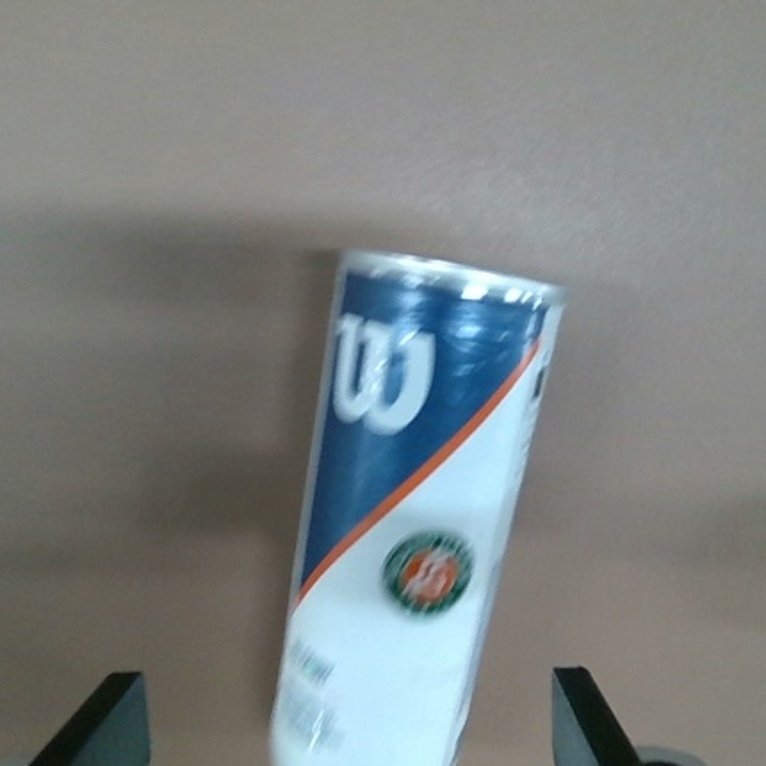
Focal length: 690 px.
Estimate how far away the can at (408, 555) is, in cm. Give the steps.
Actual size ≈ 6.8 cm
Opposite edges: (300, 539), (500, 569)
Apparent size = √((500 - 300)² + (569 - 539)²) = 202 px
Depth = focal length · actual size / apparent size = 690 · 6.8 / 202 = 23.2 cm
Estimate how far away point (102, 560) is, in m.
0.30
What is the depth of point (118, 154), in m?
0.25
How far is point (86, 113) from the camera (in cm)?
25.0
